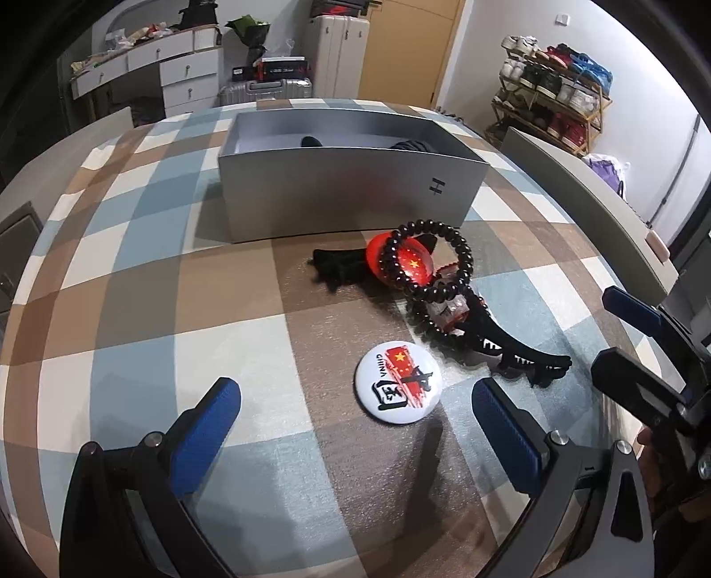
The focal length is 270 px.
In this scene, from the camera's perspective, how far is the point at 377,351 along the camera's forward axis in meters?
0.134

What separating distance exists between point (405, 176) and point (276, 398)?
0.492ft

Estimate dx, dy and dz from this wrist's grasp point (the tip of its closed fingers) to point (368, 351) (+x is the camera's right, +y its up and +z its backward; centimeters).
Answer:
(0.7, 1.0, -0.9)

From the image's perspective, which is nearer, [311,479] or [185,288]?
[311,479]

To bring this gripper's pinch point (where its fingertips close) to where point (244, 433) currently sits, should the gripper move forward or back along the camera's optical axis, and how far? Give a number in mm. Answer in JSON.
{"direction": "back", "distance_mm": 25}

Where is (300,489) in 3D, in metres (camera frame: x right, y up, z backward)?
(-0.024, -0.078, -0.095)

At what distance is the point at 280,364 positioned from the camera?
0.128 m

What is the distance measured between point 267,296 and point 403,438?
0.340 ft

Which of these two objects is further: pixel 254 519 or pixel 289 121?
pixel 289 121

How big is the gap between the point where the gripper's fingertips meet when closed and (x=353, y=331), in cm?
2.4

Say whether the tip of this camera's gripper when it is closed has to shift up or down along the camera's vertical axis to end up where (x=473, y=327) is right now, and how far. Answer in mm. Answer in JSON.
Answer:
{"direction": "up", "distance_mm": 23}

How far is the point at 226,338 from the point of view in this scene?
130 mm

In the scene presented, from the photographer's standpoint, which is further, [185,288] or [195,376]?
[185,288]

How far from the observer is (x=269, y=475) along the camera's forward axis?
96 mm

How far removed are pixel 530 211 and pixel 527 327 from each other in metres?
0.195

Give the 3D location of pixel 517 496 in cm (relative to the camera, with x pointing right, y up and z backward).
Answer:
(8.5, -10.2, -9.8)

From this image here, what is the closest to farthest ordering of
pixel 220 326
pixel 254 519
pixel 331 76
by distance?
pixel 254 519, pixel 220 326, pixel 331 76

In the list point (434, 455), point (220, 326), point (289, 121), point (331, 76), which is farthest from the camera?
point (331, 76)

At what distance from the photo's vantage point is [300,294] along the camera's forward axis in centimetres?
15.3

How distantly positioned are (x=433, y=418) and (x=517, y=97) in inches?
71.82

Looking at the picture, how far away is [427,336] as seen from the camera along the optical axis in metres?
0.149

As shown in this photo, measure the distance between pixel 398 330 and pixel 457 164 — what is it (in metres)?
0.119

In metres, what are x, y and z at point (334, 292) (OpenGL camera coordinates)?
(-0.013, 0.007, -0.157)

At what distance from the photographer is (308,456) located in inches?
4.11

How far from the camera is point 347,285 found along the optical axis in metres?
0.162

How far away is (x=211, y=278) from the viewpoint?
0.150 meters
